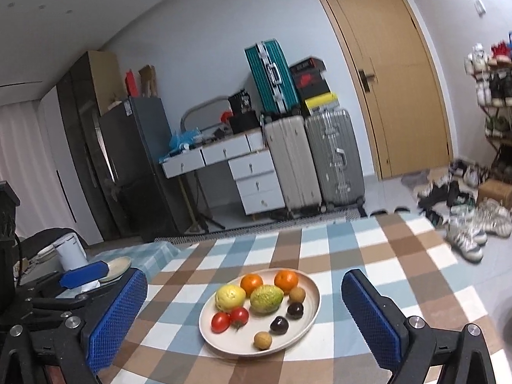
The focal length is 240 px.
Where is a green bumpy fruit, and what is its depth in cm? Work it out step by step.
Location: (266, 299)
Opposite edges: (250, 299), (283, 299)
Size in the image = 283 - 250 = 33 px
Actual size: about 5.1 cm
Depth = focal length * actual size / size in the image = 240 * 5.1 / 33 = 37.1 cm
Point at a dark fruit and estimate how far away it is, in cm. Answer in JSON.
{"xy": [279, 327], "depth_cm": 29.9}
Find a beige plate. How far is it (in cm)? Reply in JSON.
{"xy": [236, 342], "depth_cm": 31.2}
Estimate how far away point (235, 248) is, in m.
0.632
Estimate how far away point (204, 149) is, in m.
1.890
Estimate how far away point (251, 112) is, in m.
1.774
